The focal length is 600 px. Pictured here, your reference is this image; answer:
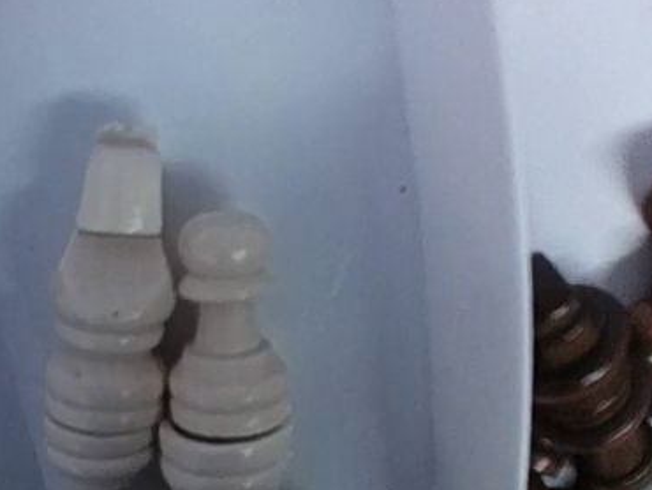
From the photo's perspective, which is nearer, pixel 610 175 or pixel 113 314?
pixel 113 314

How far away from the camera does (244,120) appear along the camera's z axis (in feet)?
0.263

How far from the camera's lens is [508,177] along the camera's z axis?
0.058 metres

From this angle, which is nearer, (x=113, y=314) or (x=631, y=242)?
(x=113, y=314)

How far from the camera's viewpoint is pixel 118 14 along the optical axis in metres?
0.075

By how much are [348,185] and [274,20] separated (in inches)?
0.99

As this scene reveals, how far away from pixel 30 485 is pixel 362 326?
5.9cm

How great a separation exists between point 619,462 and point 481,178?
0.156 ft

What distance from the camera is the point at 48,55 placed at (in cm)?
7.5

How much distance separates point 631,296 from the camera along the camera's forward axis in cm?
9.4

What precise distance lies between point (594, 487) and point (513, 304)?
4.2 centimetres

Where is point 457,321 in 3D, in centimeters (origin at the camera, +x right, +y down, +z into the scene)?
(1.7, 1.0, 7.8)

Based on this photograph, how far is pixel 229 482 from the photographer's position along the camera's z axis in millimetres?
71

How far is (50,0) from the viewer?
73mm

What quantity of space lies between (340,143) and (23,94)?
4.5 centimetres

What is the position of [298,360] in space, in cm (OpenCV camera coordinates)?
(-0.4, 1.7, 8.6)

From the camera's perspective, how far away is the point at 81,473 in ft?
0.234

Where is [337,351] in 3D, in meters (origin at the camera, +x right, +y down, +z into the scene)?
(0.002, 0.015, 0.087)

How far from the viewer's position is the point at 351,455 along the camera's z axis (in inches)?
3.54

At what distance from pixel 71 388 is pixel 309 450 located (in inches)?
1.49

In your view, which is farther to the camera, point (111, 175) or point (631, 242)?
point (631, 242)
